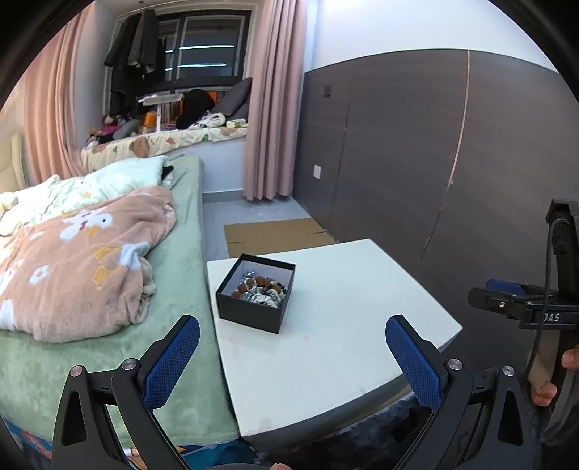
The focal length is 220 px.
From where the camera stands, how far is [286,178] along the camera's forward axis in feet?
6.06

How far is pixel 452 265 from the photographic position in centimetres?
66.6

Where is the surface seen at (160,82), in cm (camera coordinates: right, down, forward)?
(-149.3, -193.4, 164.4)

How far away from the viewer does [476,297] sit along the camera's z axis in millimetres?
145

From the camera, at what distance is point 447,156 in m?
0.61

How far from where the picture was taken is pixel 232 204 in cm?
183.8

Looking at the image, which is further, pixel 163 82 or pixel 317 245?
pixel 163 82

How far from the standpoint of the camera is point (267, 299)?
0.36m

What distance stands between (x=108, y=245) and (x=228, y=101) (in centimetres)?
189.8

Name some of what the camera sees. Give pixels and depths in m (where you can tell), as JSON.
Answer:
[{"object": "open black box", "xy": [255, 304]}, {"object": "bed", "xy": [174, 260], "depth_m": 0.463}, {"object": "white table", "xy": [337, 325], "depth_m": 0.362}, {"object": "floor", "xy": [250, 213], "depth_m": 1.711}]

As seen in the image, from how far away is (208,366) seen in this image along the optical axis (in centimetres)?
27.4

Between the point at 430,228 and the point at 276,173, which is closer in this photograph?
the point at 430,228

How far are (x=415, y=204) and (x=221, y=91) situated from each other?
8.012 ft

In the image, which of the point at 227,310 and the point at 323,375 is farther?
the point at 227,310

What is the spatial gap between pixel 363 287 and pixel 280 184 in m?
1.59

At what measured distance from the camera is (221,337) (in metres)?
0.32

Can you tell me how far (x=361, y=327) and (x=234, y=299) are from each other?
219 millimetres

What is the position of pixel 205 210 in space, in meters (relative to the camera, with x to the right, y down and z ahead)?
(-0.706, -0.338, 1.711)
